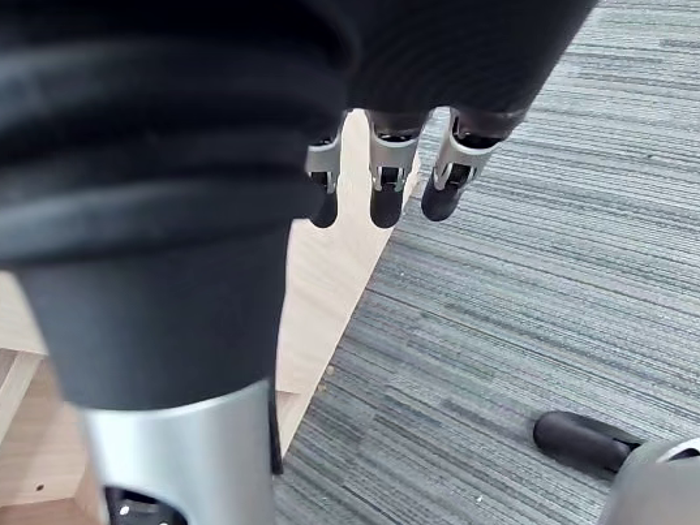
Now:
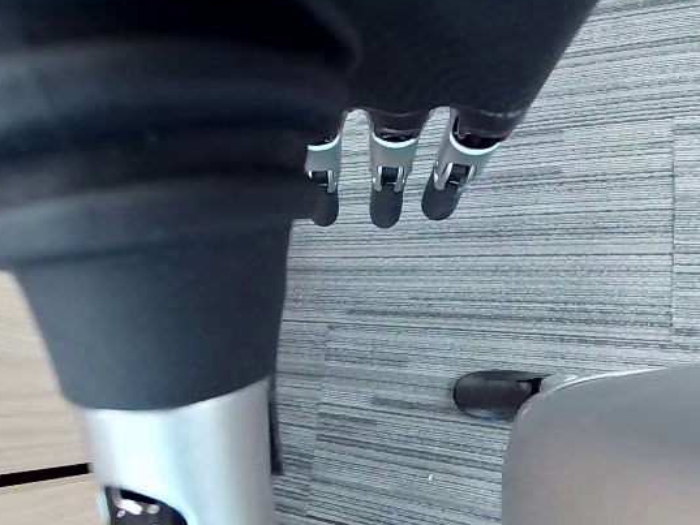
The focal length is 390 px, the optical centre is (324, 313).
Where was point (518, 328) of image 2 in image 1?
[631, 383]
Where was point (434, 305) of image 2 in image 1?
[544, 328]
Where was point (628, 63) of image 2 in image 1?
out of view
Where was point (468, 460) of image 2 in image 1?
[526, 497]
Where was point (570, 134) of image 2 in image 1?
out of view
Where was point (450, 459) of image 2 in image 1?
[506, 488]
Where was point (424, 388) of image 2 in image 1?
[502, 410]
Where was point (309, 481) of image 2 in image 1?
[355, 455]
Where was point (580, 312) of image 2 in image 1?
out of view
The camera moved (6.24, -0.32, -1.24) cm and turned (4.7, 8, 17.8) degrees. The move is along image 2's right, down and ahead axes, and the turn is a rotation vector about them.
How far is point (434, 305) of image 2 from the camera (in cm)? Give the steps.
Match in image 1: (544, 328)
Lens distortion: small
Corrected for the turn = (544, 328) rotated by (-4.7, -8, -17.8) degrees = (477, 302)
Parallax in x = 477 - 434 = 43 px
Pixels from centre = 477 - 324 = 153 px
Depth = (focal length * move right - pixels from centre * move ahead) / parallax = (390 * 6.24 - 153 * (-1.24)) / 43 = (2433.6 - (-189.72)) / 43 = 2623.32 / 43 = 61.0 cm
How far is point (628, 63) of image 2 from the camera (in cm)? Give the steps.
Match in image 1: out of view, so can't triangulate
Depth ~ 57.3 cm
